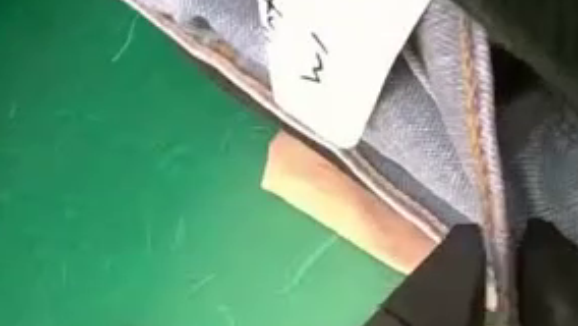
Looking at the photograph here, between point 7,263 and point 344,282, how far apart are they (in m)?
0.117

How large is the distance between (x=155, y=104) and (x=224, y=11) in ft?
0.328

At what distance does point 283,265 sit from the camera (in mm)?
212

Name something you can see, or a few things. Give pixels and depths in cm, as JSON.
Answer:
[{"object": "white paper tag", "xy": [338, 9], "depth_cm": 11.4}]

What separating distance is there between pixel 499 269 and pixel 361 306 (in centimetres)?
10.9

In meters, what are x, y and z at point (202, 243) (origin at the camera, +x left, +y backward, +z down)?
(0.026, -0.223, 0.026)

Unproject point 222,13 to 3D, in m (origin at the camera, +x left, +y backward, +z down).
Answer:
(0.014, -0.146, -0.032)

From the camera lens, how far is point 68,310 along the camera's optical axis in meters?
0.232

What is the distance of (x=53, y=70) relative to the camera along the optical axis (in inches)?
10.11

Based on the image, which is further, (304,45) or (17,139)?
(17,139)

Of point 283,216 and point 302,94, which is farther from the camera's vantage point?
point 283,216

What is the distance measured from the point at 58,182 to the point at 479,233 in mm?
183

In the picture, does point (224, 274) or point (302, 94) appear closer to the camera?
point (302, 94)

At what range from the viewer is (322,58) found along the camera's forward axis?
120 millimetres

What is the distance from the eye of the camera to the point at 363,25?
11.2cm

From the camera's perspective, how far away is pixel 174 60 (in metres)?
0.242

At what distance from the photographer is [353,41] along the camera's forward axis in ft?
0.375

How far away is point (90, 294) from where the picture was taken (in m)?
0.231
